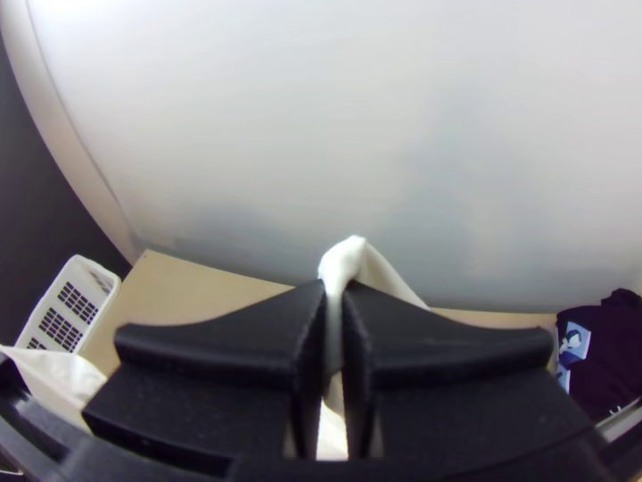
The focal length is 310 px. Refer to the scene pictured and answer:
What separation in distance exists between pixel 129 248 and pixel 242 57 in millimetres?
1353

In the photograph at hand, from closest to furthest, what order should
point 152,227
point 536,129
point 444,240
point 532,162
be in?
point 536,129
point 532,162
point 444,240
point 152,227

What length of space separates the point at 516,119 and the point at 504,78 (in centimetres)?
6.2

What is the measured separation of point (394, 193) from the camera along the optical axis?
0.501m

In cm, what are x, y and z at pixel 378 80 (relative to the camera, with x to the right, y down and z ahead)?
(7.6, -21.2, 36.3)

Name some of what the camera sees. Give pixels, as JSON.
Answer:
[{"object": "t-shirt", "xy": [345, 259]}]

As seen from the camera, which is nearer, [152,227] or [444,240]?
[444,240]

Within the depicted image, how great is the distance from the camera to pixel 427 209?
49.9cm

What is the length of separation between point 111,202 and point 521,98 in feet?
4.404

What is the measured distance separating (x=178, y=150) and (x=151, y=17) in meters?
0.312

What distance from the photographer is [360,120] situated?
42.1 centimetres

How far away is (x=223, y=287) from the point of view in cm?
63.2

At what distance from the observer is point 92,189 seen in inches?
42.13

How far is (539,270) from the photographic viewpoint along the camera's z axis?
0.499 m

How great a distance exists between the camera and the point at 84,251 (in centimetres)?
134.1

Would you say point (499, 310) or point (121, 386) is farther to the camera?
point (499, 310)

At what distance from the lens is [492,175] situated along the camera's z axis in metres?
0.403

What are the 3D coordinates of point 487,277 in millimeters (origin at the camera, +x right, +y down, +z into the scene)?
(342, 83, 568)
